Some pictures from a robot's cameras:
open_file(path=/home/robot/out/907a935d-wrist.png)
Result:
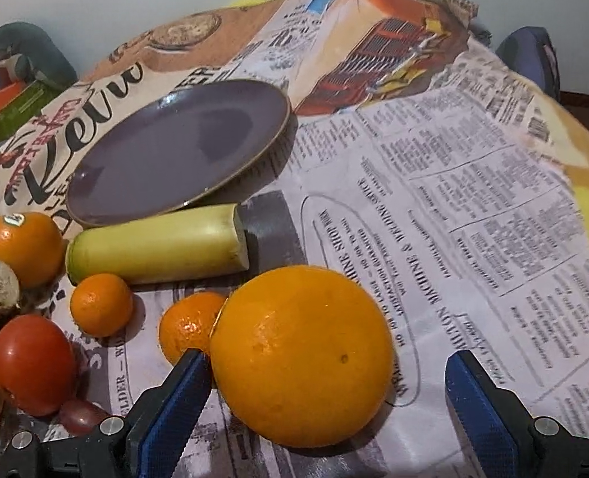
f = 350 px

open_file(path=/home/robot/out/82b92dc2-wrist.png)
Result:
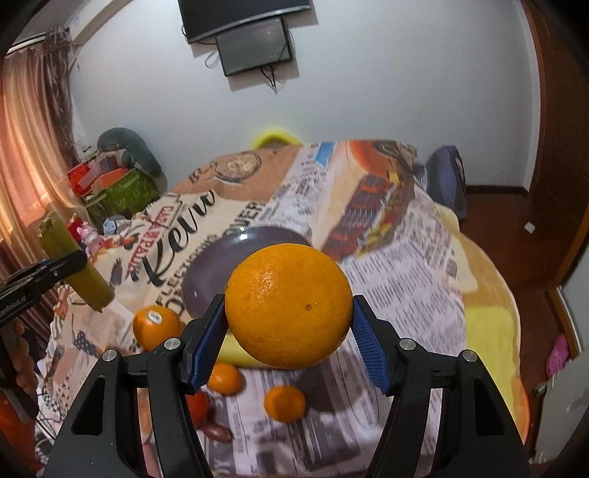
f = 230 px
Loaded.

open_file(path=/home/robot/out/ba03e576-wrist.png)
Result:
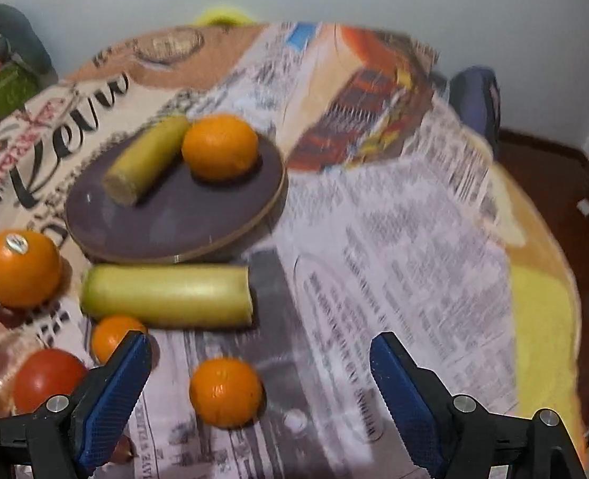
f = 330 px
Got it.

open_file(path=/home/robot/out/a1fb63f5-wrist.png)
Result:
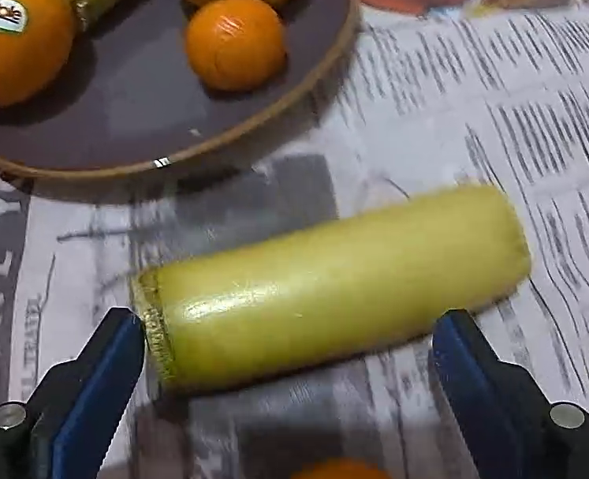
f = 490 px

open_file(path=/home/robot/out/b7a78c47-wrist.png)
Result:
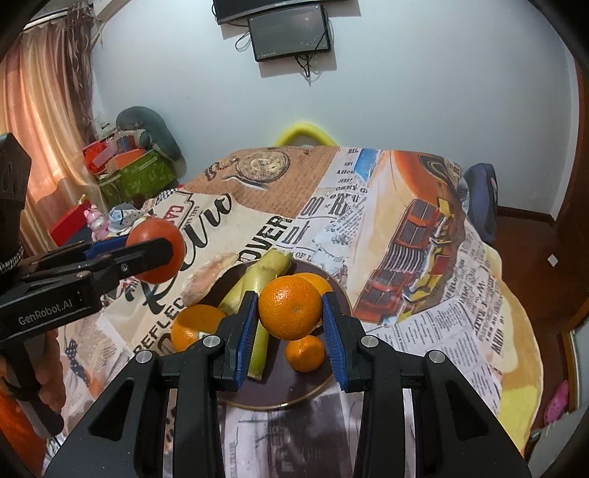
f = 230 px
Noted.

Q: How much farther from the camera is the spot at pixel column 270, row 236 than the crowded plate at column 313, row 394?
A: about 0.206 m
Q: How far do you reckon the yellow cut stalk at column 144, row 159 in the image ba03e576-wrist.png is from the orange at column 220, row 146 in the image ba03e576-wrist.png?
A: about 0.068 m
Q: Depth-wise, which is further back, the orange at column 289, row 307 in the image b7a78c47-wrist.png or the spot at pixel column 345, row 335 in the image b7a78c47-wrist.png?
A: the orange at column 289, row 307 in the image b7a78c47-wrist.png
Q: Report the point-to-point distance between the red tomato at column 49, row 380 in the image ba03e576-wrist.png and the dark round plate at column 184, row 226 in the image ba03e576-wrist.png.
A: about 0.152 m
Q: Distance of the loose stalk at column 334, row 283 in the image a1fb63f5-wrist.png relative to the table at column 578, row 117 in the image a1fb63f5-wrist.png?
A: about 0.130 m
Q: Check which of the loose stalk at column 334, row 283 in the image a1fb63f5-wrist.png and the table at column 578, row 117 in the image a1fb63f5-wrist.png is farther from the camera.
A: the table
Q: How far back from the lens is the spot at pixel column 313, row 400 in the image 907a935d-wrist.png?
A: about 0.088 m
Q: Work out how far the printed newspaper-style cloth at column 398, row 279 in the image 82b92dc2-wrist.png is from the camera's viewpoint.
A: about 0.262 m
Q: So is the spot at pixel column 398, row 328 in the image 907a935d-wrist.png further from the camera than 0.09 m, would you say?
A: yes
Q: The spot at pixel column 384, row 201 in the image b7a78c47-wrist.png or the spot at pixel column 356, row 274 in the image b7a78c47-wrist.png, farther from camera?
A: the spot at pixel column 384, row 201 in the image b7a78c47-wrist.png
